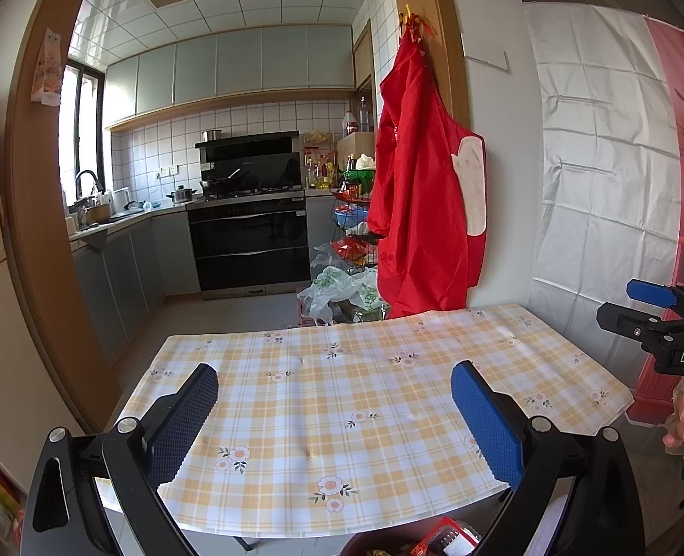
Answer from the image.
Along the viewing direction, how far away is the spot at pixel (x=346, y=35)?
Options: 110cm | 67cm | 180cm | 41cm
180cm
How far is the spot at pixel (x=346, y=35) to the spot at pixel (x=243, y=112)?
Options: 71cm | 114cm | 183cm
114cm
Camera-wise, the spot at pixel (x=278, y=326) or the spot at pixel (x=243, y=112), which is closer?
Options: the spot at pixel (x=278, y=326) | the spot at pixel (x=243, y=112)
the spot at pixel (x=278, y=326)
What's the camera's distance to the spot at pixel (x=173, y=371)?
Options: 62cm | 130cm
62cm
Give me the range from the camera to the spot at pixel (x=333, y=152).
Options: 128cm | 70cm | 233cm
233cm
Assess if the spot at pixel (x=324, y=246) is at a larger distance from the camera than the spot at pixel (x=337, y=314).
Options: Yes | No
Yes
